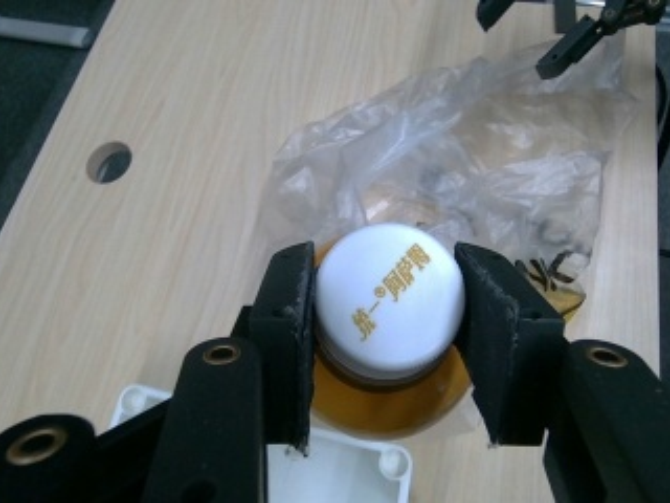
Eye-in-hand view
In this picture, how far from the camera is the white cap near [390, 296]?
Close to 8.8 cm.
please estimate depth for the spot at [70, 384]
Estimated at 39.2 cm.
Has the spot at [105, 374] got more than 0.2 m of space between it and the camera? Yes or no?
yes
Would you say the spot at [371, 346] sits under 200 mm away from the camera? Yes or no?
yes
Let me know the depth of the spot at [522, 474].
It's 32.0 cm away.
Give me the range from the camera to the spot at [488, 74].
Looks like 38.6 cm.
